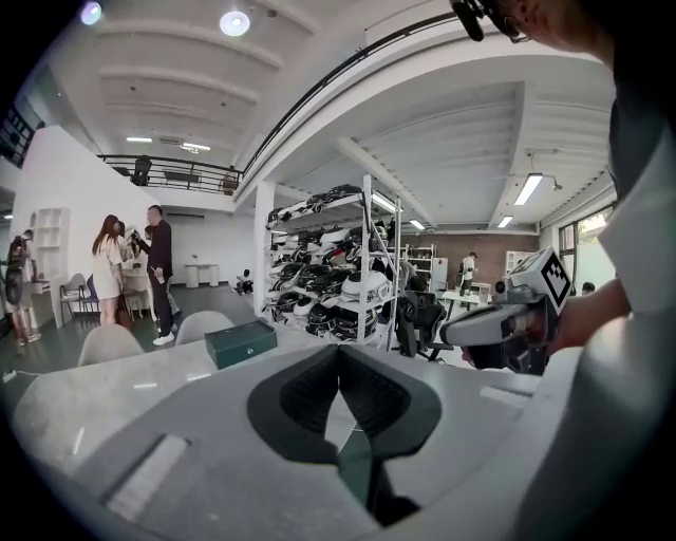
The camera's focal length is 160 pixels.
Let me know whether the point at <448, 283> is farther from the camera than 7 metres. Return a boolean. false
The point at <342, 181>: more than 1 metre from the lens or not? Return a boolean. true
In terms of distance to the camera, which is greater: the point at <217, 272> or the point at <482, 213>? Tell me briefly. The point at <217, 272> is farther.
